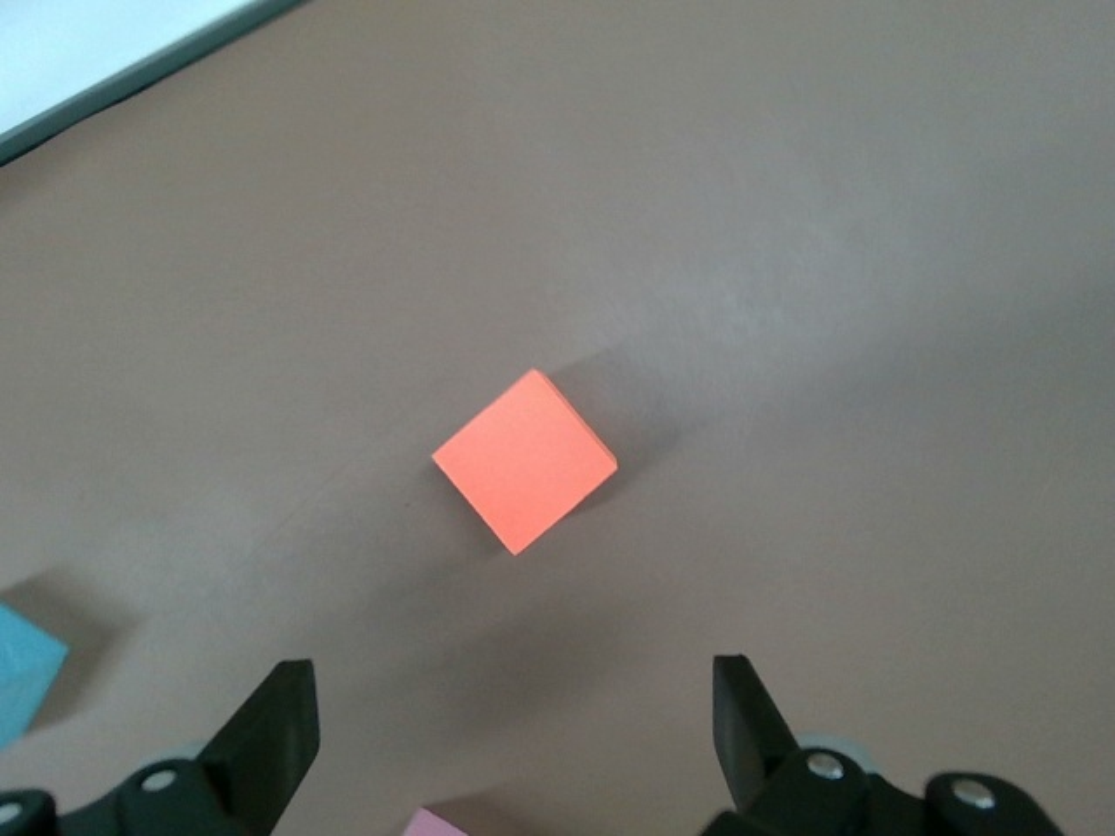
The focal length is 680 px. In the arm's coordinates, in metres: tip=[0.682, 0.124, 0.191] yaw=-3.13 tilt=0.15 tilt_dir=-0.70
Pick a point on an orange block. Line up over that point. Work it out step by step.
Orange block: at (528, 457)
Spot straight below the gripper: (579, 525)
Offset right in the image ~ -0.018 m
Offset up in the image ~ 0.041 m
Image right, in the arm's axes = (cos(yaw), sin(yaw)) = (cos(-3.13), sin(-3.13)) = (-1.000, -0.012)
Image up, in the arm's axes = (-sin(yaw), cos(yaw)) = (0.012, -1.000)
Move = offset right * image right + offset up * image up = -0.018 * (-1.000, -0.012) + 0.041 * (0.012, -1.000) = (0.018, -0.041) m
Target = tip + move = (0.682, 0.124) + (0.018, -0.041) = (0.700, 0.083) m
Length of the move = sqrt(0.018**2 + (-0.041)**2) = 0.045 m
Already lined up (within 0.02 m)? 0.045 >= 0.02, so no
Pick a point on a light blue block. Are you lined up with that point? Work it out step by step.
Light blue block: at (32, 657)
Spot straight below the gripper: (579, 525)
Offset right in the image ~ -0.309 m
Offset up in the image ~ -0.072 m
Image right, in the arm's axes = (cos(yaw), sin(yaw)) = (cos(-3.13), sin(-3.13)) = (-1.000, -0.012)
Image up, in the arm's axes = (-sin(yaw), cos(yaw)) = (0.012, -1.000)
Move = offset right * image right + offset up * image up = -0.309 * (-1.000, -0.012) + (-0.072) * (0.012, -1.000) = (0.308, 0.076) m
Target = tip + move = (0.682, 0.124) + (0.308, 0.076) = (0.990, 0.200) m
Length of the move = sqrt(0.308**2 + 0.076**2) = 0.317 m
Lined up (within 0.02 m)? 0.317 >= 0.02, so no
